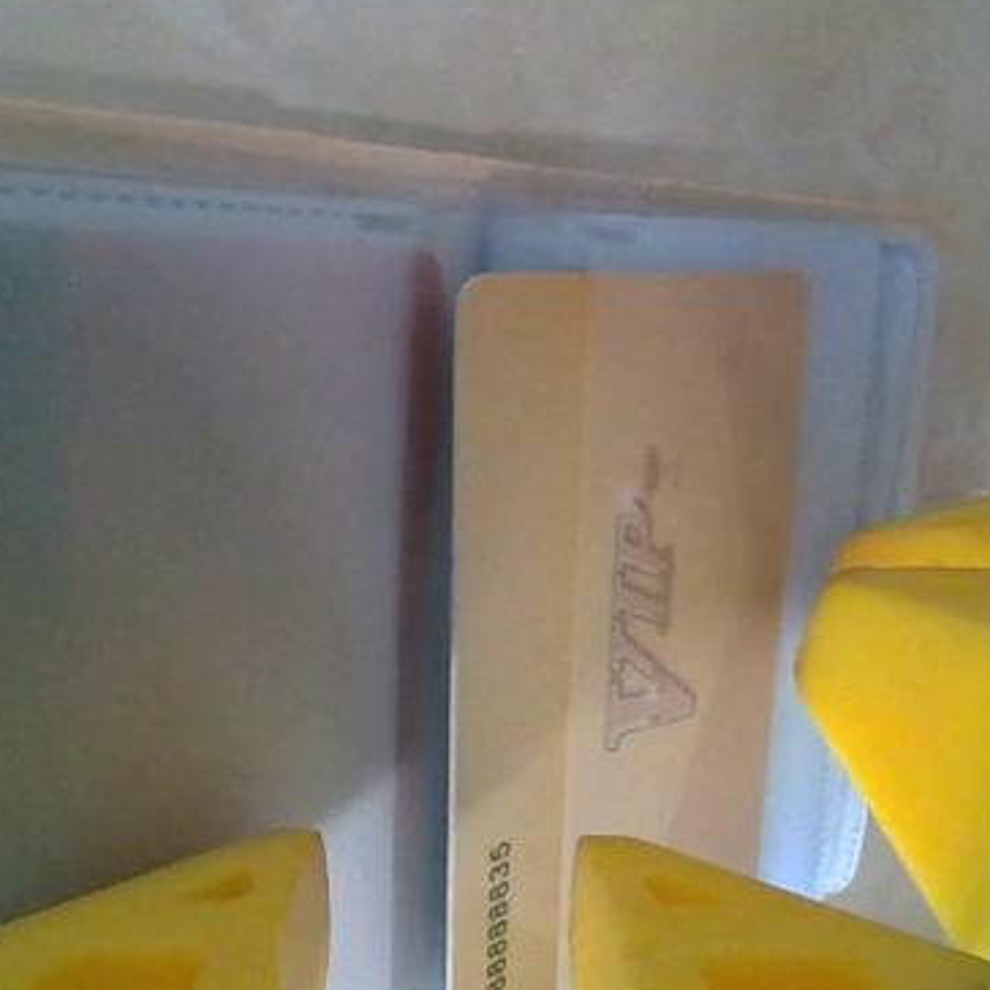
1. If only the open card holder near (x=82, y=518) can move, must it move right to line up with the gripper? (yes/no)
yes
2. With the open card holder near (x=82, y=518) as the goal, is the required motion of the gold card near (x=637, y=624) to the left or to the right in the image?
left
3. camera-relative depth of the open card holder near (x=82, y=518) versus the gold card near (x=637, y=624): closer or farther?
closer
